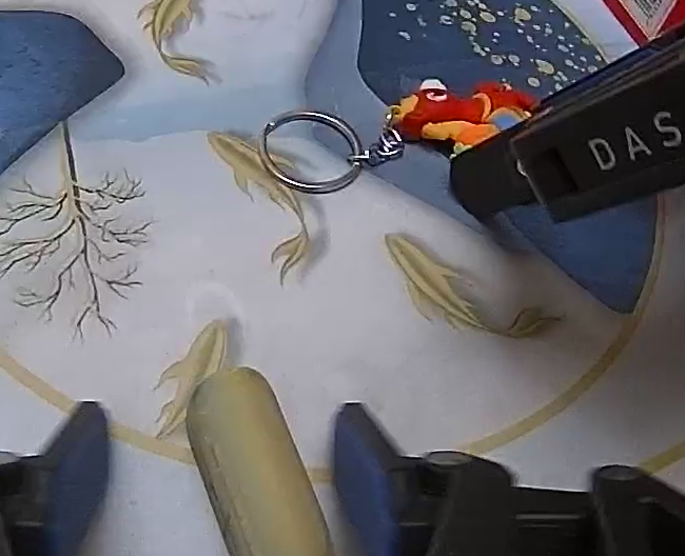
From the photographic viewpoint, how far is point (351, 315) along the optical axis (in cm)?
19.9

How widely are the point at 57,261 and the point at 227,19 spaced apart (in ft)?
0.355

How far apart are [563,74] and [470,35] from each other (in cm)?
3.7

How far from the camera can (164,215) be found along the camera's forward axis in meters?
0.203

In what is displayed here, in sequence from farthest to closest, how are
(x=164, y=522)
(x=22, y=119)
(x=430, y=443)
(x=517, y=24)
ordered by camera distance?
(x=517, y=24) > (x=22, y=119) > (x=430, y=443) > (x=164, y=522)

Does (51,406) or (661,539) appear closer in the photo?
(661,539)

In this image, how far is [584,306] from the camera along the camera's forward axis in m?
0.217

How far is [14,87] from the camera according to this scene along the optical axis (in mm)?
215

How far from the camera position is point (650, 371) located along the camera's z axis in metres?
0.211

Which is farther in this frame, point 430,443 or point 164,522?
point 430,443

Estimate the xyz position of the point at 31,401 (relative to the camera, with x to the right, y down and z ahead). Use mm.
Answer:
(-70, 29, 168)

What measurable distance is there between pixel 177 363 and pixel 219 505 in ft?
0.129

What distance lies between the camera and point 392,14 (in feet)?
0.882

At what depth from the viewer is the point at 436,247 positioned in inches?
8.53

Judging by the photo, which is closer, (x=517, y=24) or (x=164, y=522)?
(x=164, y=522)

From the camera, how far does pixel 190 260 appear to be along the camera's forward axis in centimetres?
19.7

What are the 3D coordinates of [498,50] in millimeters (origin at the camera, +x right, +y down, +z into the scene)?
(58, -80, 271)

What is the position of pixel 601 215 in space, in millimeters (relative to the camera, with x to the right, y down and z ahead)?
(82, -19, 238)

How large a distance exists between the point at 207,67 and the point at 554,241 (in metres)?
0.118

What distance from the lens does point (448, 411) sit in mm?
191

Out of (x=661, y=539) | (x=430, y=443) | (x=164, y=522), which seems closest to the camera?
(x=661, y=539)

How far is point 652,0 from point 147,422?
0.244 m

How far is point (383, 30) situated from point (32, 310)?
154 millimetres
